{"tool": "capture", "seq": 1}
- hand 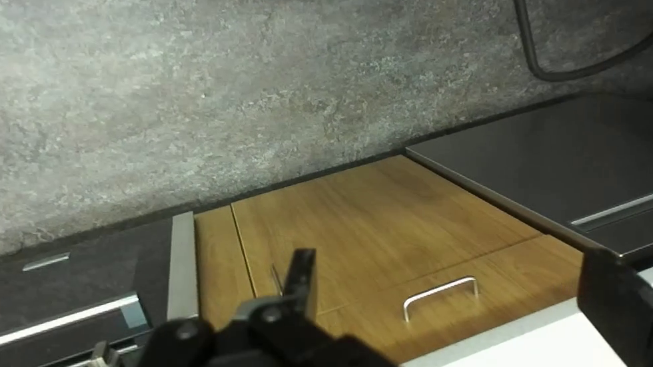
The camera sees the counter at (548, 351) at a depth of 54 centimetres.
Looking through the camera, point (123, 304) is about 72 centimetres away.
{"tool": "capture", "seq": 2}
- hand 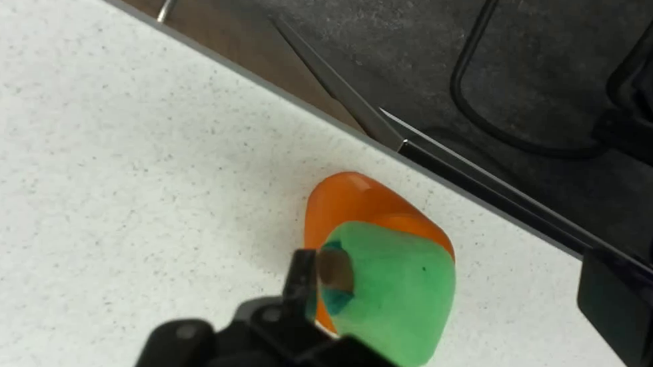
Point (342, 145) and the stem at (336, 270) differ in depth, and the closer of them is the stem at (336, 270).
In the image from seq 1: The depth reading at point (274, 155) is 132 centimetres.
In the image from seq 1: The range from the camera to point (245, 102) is 126 centimetres.
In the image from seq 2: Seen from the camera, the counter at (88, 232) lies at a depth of 28 centimetres.
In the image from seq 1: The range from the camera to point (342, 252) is 84 centimetres.
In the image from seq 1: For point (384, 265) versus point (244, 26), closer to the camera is point (384, 265).
